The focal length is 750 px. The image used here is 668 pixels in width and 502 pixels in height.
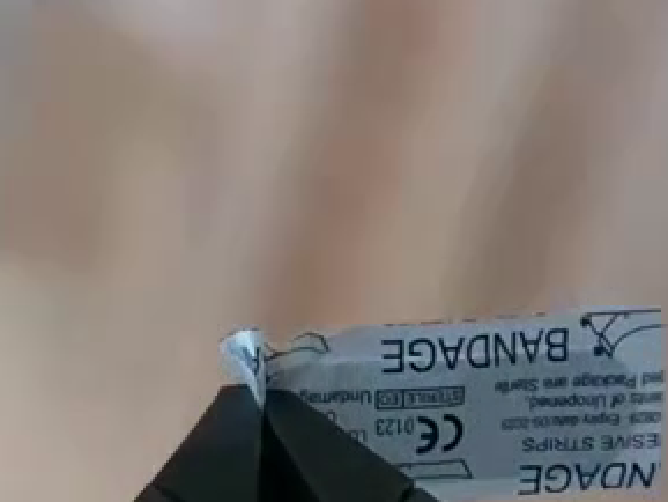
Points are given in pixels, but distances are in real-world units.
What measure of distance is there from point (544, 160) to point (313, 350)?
0.136 metres

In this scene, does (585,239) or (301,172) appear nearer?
(585,239)

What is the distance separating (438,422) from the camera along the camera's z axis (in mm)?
105

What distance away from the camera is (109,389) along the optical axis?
270 mm

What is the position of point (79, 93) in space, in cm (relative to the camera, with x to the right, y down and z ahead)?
(-10.0, -6.3, 28.8)

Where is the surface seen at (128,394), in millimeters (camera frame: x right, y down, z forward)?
(-76, 53, 267)

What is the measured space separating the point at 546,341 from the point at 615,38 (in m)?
0.138

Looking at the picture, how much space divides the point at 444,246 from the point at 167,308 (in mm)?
99

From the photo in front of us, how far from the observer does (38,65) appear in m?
0.297

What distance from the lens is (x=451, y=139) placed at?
0.760 ft

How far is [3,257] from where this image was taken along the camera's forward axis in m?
0.296

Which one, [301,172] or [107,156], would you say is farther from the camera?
[107,156]

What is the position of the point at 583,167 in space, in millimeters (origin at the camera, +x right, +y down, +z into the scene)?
(65, -22, 218)

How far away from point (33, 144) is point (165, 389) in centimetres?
11.8

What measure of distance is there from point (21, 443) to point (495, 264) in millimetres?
195

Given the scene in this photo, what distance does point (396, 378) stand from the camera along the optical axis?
0.344ft

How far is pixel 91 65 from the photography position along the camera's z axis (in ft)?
0.939

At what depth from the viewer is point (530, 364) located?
10.7 cm

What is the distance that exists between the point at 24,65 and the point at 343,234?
0.162 m

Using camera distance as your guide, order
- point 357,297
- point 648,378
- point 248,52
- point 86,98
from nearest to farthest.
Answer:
point 648,378 → point 357,297 → point 248,52 → point 86,98

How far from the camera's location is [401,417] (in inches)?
4.12

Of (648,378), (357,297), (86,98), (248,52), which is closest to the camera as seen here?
(648,378)

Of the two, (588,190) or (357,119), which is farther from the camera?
(357,119)
